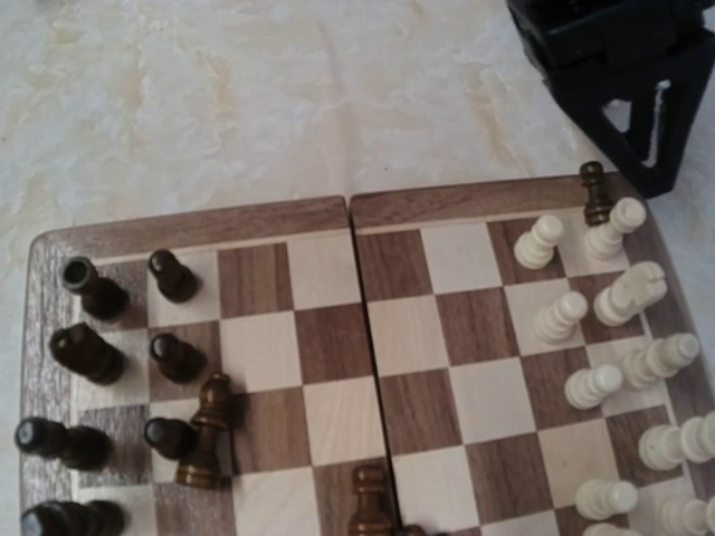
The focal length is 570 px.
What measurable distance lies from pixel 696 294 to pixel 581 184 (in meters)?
0.086

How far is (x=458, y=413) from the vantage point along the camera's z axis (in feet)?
0.700

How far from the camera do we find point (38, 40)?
0.318m

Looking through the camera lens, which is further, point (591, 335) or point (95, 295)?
point (591, 335)

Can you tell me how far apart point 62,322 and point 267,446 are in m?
0.101

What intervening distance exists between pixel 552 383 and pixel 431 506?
69 millimetres

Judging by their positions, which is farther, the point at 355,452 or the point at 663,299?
the point at 663,299

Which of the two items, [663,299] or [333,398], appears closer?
[333,398]

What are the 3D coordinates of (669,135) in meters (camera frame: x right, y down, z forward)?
(0.136, -0.057, 0.223)

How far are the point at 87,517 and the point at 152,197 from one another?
0.160 meters

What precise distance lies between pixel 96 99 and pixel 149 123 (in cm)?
3.9

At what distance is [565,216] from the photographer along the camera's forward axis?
251 millimetres

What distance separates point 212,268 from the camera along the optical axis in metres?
0.233

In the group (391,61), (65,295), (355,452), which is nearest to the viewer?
(355,452)

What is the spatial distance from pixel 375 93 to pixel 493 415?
0.605 feet

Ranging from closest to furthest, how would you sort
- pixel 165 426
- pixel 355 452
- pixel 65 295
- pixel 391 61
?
pixel 165 426 → pixel 355 452 → pixel 65 295 → pixel 391 61

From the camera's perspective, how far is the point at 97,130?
0.291m

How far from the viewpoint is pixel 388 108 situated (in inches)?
11.90

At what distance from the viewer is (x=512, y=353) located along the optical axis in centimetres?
22.4

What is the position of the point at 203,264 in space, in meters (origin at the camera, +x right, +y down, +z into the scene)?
(-0.062, -0.002, 0.234)

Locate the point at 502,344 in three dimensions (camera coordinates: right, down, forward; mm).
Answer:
(60, 31, 225)

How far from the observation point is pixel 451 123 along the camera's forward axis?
0.984ft

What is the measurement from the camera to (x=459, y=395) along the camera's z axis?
21.6 cm
